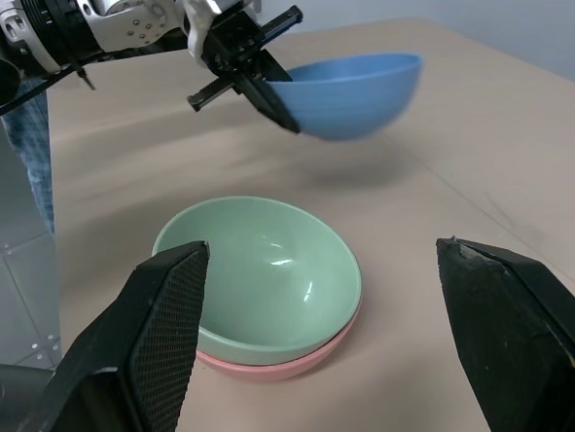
For the surface at x=196, y=207 versus the surface at x=127, y=171, closer to the camera is the surface at x=196, y=207.
Out of the surface at x=39, y=0 and the surface at x=414, y=158, closest to the camera is the surface at x=39, y=0.
Between the surface at x=54, y=144 and the surface at x=332, y=408, the more distant from the lens is the surface at x=54, y=144.
Along the camera's viewing axis, the surface at x=167, y=389 is 7 cm out.
The 3D distance between the surface at x=332, y=408 and the surface at x=196, y=207 comes to 16 cm.
